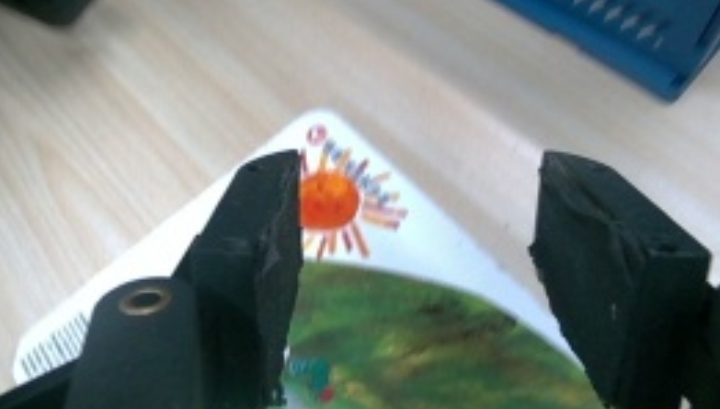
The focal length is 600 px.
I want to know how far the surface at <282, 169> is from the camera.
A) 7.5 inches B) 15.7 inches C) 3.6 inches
C) 3.6 inches
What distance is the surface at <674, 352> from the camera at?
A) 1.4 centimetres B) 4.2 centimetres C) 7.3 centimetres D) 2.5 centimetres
C) 7.3 centimetres
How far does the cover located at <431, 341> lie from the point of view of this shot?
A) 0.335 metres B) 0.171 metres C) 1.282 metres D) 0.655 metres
B) 0.171 metres
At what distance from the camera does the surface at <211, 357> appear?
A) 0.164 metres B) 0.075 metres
B) 0.075 metres
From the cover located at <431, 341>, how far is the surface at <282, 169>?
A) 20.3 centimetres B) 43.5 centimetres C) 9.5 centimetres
C) 9.5 centimetres
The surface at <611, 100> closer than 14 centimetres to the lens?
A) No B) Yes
A) No
